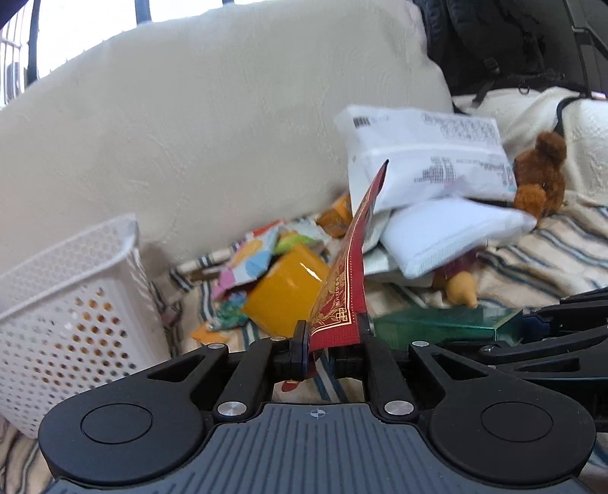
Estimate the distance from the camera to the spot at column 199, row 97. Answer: 38.6 cm from the camera.
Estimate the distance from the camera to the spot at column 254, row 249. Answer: 39.7 cm from the camera.
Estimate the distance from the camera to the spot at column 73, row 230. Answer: 36.4 cm from the camera.
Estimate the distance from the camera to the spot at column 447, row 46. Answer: 49.5 cm from the camera.
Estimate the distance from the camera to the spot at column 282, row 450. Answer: 4.6 cm from the camera.
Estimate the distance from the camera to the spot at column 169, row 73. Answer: 36.2 cm from the camera.
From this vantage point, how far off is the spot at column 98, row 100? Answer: Around 33.3 cm.
